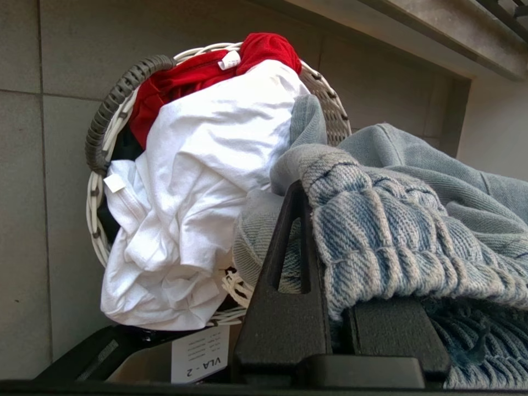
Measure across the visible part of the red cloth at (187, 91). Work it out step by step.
Physical size ~ 18.6 cm
Edges: (129, 120), (289, 43)
Size in pixels = sqrt((289 - 129)**2 + (120 - 43)**2) = 178 px
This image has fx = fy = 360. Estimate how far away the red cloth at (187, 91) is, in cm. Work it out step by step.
Depth = focal length * physical size / size in pixels = 360 * 18.6 / 178 = 37.6 cm
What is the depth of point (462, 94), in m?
1.374
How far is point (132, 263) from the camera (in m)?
0.367
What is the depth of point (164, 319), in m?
0.409
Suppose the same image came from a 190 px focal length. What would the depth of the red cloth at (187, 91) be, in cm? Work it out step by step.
Depth = focal length * physical size / size in pixels = 190 * 18.6 / 178 = 19.9 cm
